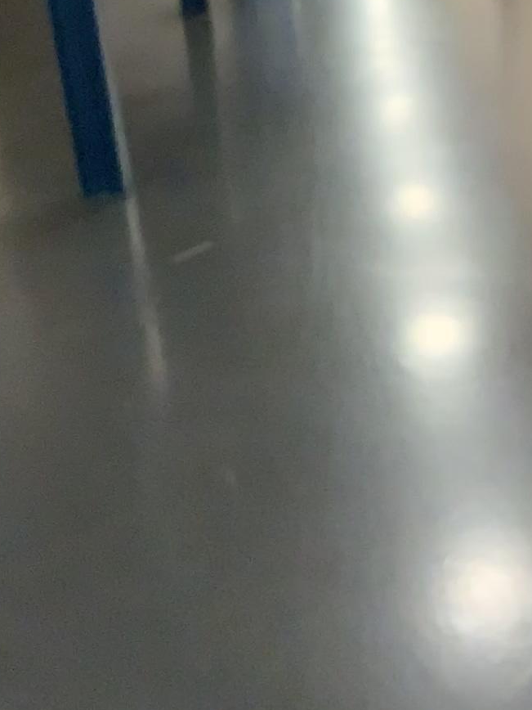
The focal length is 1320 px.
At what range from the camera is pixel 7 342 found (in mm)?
3458

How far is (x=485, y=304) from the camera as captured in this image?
131 inches

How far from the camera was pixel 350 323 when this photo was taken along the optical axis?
331 cm

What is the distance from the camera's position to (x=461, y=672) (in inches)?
82.8

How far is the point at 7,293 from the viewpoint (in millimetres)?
3763

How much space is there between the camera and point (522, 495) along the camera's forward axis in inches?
99.7

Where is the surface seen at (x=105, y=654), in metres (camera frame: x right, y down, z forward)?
(-0.26, 0.49, 2.25)

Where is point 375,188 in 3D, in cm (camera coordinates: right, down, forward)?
(35, -53, 419)

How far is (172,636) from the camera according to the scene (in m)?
2.28

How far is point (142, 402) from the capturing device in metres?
3.05

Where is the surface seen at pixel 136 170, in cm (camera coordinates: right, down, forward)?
(-46, -66, 465)

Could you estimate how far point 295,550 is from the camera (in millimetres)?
2460
